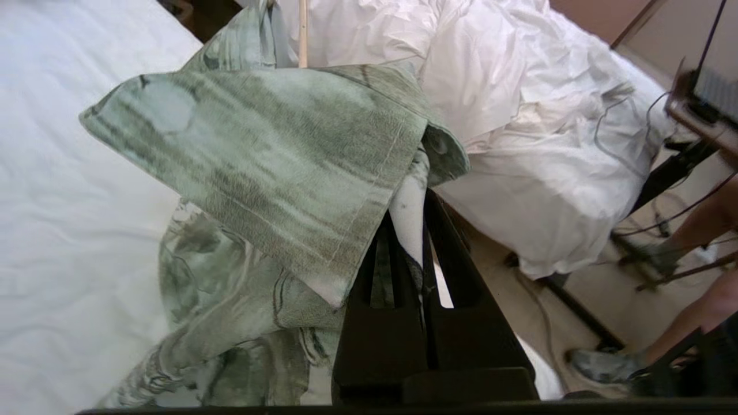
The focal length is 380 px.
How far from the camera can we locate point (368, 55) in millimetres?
992

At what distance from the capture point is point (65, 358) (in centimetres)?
38.3

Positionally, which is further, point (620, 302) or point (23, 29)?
point (620, 302)

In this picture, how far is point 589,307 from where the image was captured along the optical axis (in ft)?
5.06

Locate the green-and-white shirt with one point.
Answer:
[260, 155]

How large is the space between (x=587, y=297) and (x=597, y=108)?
2.848ft

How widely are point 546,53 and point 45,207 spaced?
1173mm

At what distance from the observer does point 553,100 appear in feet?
3.30

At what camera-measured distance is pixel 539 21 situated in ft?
3.52

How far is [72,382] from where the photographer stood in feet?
1.23

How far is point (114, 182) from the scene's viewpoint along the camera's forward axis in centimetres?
49.5

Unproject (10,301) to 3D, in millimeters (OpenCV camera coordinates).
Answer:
(-381, 92, 393)

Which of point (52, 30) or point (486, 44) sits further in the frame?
point (486, 44)

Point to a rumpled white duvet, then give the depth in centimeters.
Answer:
(531, 114), 97.9 centimeters

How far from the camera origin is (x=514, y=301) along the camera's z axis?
4.545 ft

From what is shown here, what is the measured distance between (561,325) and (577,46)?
95.9cm

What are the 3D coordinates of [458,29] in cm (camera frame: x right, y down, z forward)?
(22.5, -47.2, 95.2)

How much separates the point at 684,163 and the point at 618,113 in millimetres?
282

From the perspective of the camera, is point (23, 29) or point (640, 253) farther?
point (640, 253)
